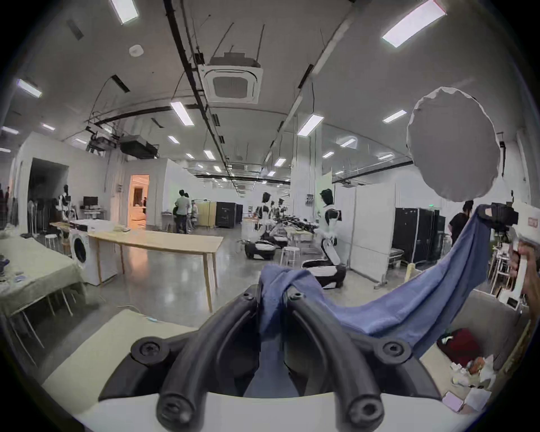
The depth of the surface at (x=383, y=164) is 680.0 centimeters.
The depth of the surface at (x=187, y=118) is 328.8 centimeters.
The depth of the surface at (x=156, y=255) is 309.5 centimeters.
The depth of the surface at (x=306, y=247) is 505.6 centimeters.
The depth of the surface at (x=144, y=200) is 547.4 centimeters.
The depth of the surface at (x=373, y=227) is 254.6 centimeters.
